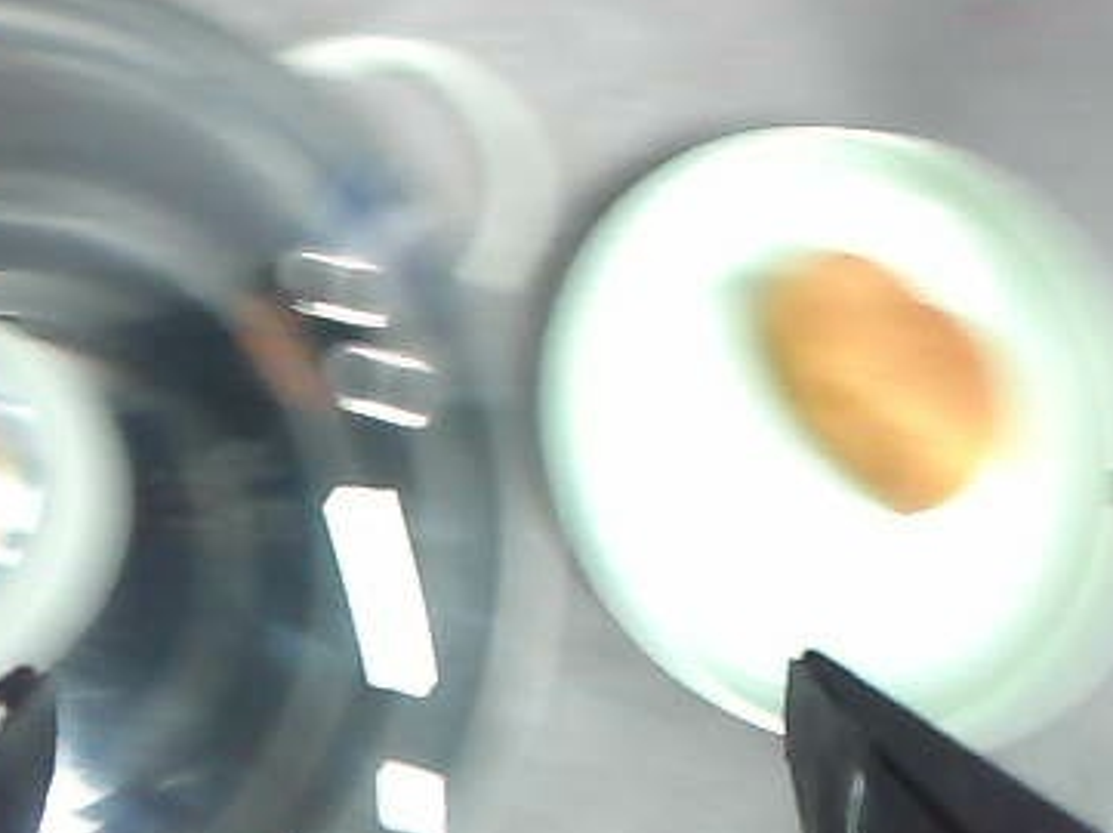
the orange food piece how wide approx. 5.6 centimeters
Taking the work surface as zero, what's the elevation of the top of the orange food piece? approx. 4.4 centimeters
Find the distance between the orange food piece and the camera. approx. 43.5 centimeters
